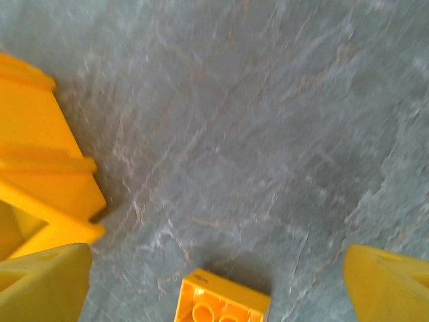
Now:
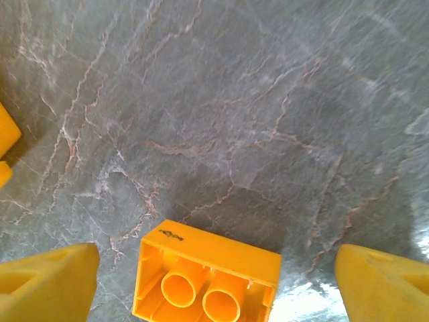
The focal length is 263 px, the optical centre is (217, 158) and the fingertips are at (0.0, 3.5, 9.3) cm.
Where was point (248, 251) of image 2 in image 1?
[249, 293]
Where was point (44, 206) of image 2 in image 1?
[114, 253]
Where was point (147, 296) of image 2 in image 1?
[183, 319]
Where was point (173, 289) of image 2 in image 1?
[200, 315]
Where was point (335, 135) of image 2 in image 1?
[304, 220]
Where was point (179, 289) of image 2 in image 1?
[203, 315]
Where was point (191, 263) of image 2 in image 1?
[212, 297]
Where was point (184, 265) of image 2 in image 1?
[207, 299]
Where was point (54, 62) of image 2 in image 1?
[134, 161]
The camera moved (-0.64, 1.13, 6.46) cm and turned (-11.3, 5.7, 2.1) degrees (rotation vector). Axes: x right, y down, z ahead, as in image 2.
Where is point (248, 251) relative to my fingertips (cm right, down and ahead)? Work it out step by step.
Match in image 1: (249, 293)
Lens distortion: small
With the camera's turn undone = (249, 293) rotated by (11.3, -5.7, -2.1) degrees = (225, 231)
Parallax in x = 225 - 248 = -23 px
Pixels from centre = 225 - 217 = 8 px
Depth = (focal length * move right - pixels from centre * move ahead) / parallax = (263 * (-0.64) - 8 * 6.46) / (-23) = (-168.32 - 51.68) / (-23) = -220 / (-23) = 9.6 cm
Right of the camera = (x - centre x) * depth / focal length = (248 - 217) * 9.6 / 263 = 1.1 cm
Down from the camera = (y - centre y) * depth / focal length = (251 - 158) * 9.6 / 263 = 3.4 cm
From the fingertips = (right, down, depth) - fingertips = (1.1, 3.4, 9.6) - (0.0, 3.5, 9.3) = (1.1, -0.1, 0.3) cm
Would closing now pinch that exact spot? yes
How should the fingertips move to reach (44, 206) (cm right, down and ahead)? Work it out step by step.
Match in image 1: (114, 253)
Lens distortion: small
With the camera's turn undone = (114, 253) rotated by (11.3, -5.7, -2.1) degrees = (91, 204)
Parallax in x = 91 - 44 = 47 px
Pixels from centre = 91 - 217 = -126 px
Depth = (focal length * move right - pixels from centre * move ahead) / parallax = (263 * (-0.64) - (-126) * 6.46) / 47 = (-168.32 - (-813.96)) / 47 = 645.64 / 47 = 13.7 cm
Right of the camera = (x - centre x) * depth / focal length = (44 - 217) * 13.7 / 263 = -9.0 cm
Down from the camera = (y - centre y) * depth / focal length = (206 - 158) * 13.7 / 263 = 2.5 cm
From the fingertips = (right, down, depth) - fingertips = (-9.0, 2.5, 13.7) - (0.0, 3.5, 9.3) = (-9.0, -1.0, 4.4) cm
Would closing now pinch that exact spot? no
